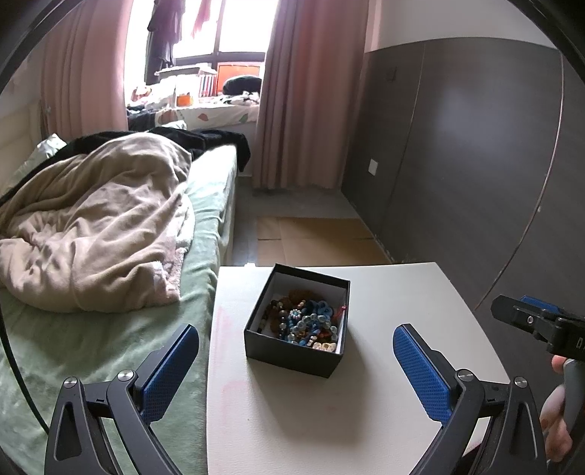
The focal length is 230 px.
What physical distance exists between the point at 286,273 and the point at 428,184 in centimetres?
87.2

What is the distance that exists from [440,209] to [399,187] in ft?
1.073

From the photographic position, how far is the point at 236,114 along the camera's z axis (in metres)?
1.446

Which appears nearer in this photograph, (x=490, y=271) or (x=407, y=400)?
(x=407, y=400)

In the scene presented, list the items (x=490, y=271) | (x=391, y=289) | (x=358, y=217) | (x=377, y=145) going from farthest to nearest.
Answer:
(x=358, y=217) > (x=377, y=145) > (x=490, y=271) > (x=391, y=289)

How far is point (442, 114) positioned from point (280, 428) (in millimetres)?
1108

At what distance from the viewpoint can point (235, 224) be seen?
133.0 centimetres

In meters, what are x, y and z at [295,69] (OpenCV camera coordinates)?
(0.018, -1.087, 1.212)

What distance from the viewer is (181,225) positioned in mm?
454

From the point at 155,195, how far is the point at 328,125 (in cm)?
134.5

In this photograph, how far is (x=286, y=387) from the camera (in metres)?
0.219

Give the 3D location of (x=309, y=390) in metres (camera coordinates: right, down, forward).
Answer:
(0.018, 0.170, 0.219)

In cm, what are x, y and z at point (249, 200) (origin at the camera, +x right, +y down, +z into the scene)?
(-29.6, -26.1, 159.1)

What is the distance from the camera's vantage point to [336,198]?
5.762ft

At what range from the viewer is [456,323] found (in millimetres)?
304

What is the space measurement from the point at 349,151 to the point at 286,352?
1.695m

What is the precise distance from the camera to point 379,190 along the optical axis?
1.285 metres

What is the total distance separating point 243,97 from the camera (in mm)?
1413

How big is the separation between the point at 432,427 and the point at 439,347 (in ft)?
0.426

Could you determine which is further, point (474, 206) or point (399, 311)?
point (474, 206)

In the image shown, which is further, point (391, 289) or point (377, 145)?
point (377, 145)

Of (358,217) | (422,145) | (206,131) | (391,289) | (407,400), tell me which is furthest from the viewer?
(358,217)

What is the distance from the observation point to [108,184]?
410 mm
